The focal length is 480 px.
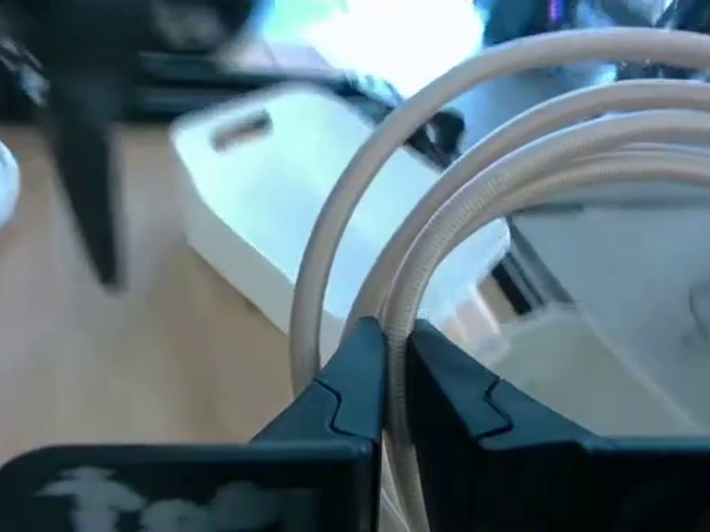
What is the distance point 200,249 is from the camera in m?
0.33

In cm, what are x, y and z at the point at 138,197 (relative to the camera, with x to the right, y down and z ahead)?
(-16.4, -5.2, 36.4)

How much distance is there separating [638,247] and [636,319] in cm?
45.8

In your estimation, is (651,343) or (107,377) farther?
(651,343)

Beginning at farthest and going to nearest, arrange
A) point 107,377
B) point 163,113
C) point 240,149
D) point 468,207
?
point 163,113
point 240,149
point 107,377
point 468,207

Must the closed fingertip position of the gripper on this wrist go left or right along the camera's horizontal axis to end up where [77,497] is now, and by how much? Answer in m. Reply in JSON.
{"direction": "left", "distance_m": 0.032}

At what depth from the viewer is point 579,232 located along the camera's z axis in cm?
201.5

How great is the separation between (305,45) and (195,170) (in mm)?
323

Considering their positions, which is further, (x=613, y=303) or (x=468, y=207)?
(x=613, y=303)

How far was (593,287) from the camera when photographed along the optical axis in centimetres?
180.2

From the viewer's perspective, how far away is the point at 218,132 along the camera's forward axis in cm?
34.1

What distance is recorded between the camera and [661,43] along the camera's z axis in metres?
0.10

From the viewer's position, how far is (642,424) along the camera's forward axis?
258 mm

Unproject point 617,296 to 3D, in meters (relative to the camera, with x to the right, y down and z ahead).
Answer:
(0.989, 0.114, 1.807)

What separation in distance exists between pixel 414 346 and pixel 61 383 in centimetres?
24.1

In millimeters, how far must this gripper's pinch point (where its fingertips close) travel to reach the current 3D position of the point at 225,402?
196

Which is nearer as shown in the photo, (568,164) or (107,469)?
(107,469)

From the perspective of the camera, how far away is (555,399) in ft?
0.98

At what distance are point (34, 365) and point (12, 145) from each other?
0.20 meters

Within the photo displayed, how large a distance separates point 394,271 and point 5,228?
1.036 feet

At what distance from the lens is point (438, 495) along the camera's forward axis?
80mm

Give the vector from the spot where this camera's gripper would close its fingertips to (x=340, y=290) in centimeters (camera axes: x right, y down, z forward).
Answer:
(-2.1, -0.1, 23.1)

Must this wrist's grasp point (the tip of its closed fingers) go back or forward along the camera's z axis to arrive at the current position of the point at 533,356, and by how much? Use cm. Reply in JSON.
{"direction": "forward", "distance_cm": 18.3}

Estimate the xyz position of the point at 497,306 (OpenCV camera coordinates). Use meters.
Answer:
(0.114, 0.032, 0.385)

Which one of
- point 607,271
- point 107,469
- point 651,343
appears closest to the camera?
point 107,469

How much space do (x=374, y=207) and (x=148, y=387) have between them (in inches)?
8.13

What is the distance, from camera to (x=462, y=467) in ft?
0.23
